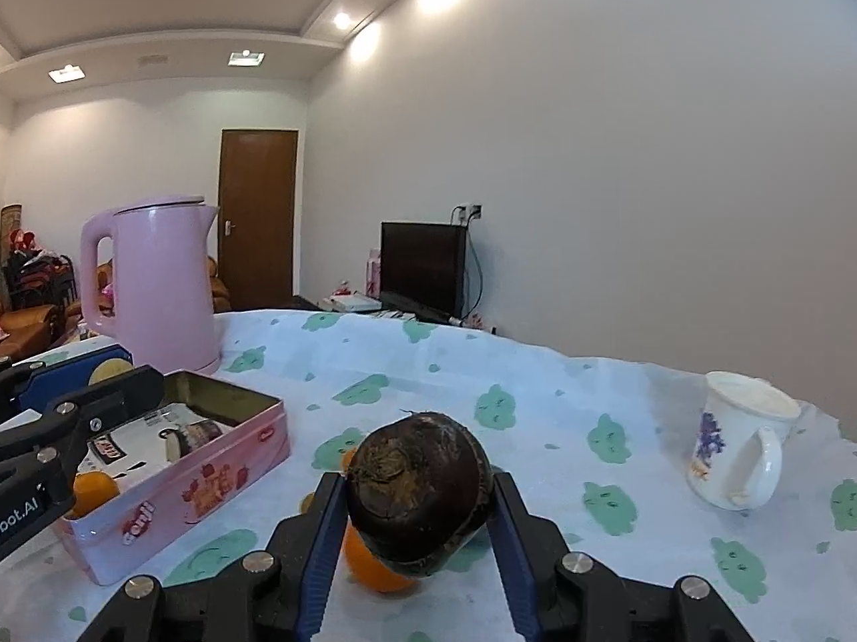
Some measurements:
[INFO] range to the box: 23 centimetres
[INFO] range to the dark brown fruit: 10 centimetres
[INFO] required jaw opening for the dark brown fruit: 4 centimetres
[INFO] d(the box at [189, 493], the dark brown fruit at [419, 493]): 20 centimetres
